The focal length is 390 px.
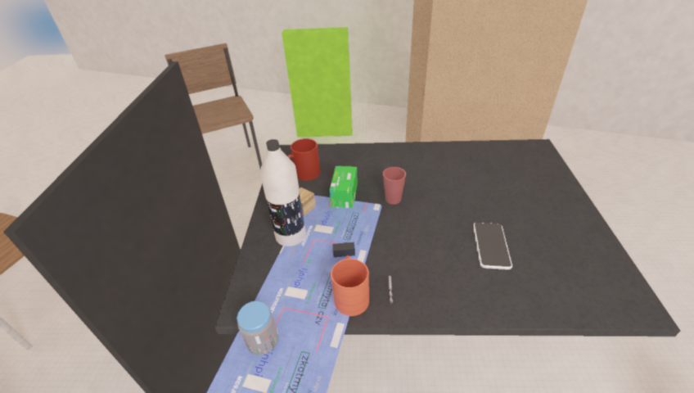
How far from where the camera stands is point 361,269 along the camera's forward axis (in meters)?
0.902

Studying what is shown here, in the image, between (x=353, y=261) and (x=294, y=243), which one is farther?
(x=294, y=243)

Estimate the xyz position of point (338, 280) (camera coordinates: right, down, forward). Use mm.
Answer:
(-21, 200, 922)

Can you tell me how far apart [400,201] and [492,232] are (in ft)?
0.930

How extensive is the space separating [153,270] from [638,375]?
6.570 feet

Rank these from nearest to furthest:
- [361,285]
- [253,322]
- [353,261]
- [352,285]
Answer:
[253,322] < [361,285] < [353,261] < [352,285]

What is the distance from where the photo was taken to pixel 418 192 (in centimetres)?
122.7

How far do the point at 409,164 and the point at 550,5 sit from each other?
879 mm

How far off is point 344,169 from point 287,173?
1.042ft

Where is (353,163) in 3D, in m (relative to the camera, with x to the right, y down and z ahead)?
(0.025, -0.117, 1.367)

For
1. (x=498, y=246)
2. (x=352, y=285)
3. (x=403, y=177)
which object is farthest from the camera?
(x=403, y=177)

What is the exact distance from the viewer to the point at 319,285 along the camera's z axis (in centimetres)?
97.0

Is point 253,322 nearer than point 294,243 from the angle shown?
Yes

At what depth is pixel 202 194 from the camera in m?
1.474

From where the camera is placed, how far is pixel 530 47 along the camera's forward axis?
161.9cm

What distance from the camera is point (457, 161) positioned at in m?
1.345

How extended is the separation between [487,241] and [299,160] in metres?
0.622

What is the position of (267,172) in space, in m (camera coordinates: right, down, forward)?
(-0.192, -0.058, 0.927)

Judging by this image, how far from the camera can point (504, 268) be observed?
979mm

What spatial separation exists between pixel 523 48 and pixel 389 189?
0.981 meters

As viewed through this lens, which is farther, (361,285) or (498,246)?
(498,246)

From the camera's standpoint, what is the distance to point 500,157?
1.352 meters

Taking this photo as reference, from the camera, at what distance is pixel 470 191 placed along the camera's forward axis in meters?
1.219
